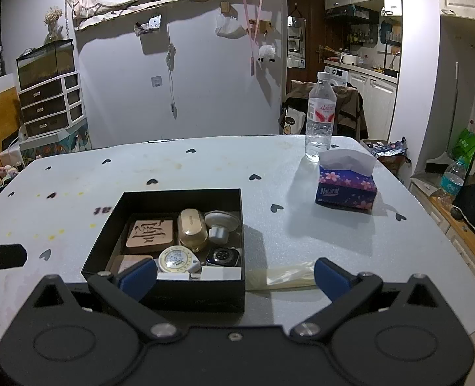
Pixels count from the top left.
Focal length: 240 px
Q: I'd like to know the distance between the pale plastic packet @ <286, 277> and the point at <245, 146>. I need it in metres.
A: about 0.452 m
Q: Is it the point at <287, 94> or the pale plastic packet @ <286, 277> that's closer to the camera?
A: the pale plastic packet @ <286, 277>
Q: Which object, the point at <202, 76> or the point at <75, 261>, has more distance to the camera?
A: the point at <202, 76>
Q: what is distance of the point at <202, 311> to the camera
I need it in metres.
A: about 0.273 m
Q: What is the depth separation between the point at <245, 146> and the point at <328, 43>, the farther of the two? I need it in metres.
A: about 2.092 m
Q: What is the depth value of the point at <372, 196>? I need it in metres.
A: about 0.409 m
